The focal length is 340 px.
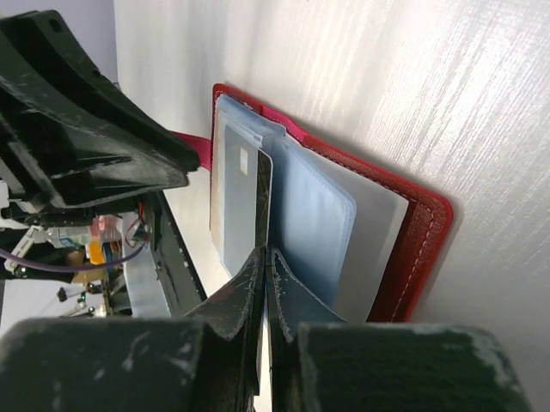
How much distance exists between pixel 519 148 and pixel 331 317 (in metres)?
0.06

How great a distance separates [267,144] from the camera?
0.447 feet

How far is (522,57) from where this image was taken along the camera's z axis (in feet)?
0.22

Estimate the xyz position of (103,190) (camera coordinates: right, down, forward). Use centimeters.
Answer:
(-11.1, -1.2, 21.6)

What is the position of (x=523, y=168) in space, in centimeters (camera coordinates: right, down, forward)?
(5.2, -0.8, 7.0)

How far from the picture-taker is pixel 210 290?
280mm

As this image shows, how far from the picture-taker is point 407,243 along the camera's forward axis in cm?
9.7

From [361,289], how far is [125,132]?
6.18 inches

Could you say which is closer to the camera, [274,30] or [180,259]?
[274,30]

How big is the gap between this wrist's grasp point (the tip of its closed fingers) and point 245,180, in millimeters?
35

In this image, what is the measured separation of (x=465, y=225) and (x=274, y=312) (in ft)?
0.17

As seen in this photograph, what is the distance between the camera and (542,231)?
68mm

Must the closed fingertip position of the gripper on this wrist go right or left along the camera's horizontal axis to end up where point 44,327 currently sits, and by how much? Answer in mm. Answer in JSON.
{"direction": "left", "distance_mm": 19}

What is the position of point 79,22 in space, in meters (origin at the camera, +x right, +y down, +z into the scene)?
(-0.345, -0.329, 0.587)

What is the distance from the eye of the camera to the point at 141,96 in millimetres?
440

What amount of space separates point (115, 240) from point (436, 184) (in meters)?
0.98

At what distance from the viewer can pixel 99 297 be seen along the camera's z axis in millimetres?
2816

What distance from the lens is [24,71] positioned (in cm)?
16.6

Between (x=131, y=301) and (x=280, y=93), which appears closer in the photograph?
(x=280, y=93)

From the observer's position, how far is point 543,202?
2.67 inches

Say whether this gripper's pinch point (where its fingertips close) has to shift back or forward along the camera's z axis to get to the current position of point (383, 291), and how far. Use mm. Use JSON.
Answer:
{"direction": "back", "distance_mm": 43}

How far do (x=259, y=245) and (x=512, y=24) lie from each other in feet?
0.37

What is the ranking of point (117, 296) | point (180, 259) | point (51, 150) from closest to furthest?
point (51, 150) → point (180, 259) → point (117, 296)

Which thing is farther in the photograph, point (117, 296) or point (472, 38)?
point (117, 296)

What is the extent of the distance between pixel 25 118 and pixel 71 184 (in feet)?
0.15

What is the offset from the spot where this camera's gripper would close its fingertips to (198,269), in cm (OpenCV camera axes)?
(-6.6, 3.5, 15.5)

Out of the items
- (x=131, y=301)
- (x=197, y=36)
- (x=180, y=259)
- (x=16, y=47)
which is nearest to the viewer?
(x=16, y=47)
